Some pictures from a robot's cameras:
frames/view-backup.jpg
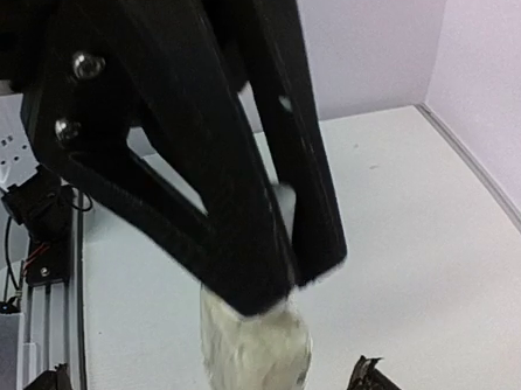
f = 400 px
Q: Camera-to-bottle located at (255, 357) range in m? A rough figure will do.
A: Relative to the camera, the bottle located at (255, 357) sits at a depth of 0.09 m.
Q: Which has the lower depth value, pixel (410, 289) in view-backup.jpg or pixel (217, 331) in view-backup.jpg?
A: Between pixel (217, 331) in view-backup.jpg and pixel (410, 289) in view-backup.jpg, the nearer to the camera turns out to be pixel (217, 331) in view-backup.jpg.
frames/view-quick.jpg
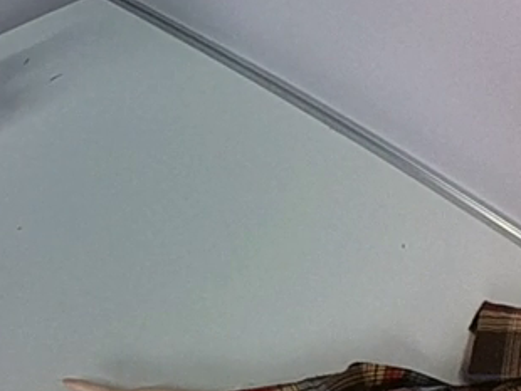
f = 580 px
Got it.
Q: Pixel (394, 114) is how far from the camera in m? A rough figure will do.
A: Looking through the camera, pixel (394, 114) is about 0.72 m away.
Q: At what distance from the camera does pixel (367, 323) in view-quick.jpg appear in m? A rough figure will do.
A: The range from the camera to pixel (367, 323) in view-quick.jpg is 0.54 m.
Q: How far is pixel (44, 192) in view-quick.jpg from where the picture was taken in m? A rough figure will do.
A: The distance between the camera and pixel (44, 192) in view-quick.jpg comes out to 0.59 m.
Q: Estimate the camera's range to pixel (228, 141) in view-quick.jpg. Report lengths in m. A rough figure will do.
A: The distance between the lens and pixel (228, 141) in view-quick.jpg is 0.69 m.
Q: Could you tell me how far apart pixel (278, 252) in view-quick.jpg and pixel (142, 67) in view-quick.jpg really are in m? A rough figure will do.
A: A string stretched from pixel (278, 252) in view-quick.jpg to pixel (142, 67) in view-quick.jpg would measure 0.35 m.
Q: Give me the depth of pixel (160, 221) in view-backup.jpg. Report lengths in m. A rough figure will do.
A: Pixel (160, 221) in view-backup.jpg sits 0.09 m from the camera.
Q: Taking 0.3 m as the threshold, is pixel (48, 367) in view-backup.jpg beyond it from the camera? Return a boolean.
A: true
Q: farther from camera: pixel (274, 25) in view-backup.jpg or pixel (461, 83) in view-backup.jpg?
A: Of pixel (274, 25) in view-backup.jpg and pixel (461, 83) in view-backup.jpg, the camera is farther from pixel (461, 83) in view-backup.jpg.
